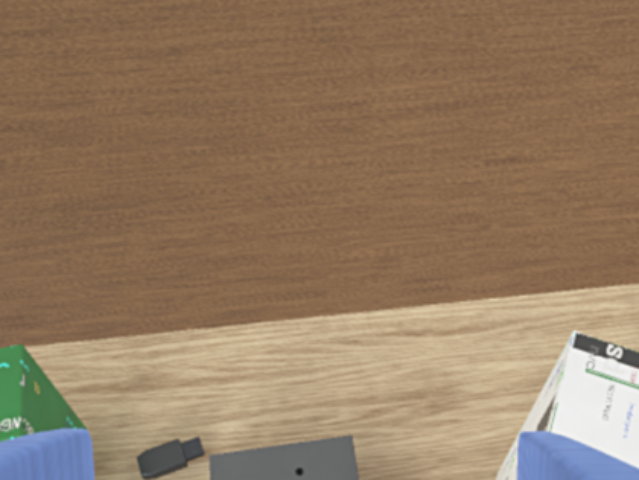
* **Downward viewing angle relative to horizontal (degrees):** 55
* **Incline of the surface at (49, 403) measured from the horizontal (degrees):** 90
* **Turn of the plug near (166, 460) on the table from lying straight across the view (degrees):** 20
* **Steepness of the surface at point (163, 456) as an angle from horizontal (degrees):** 0
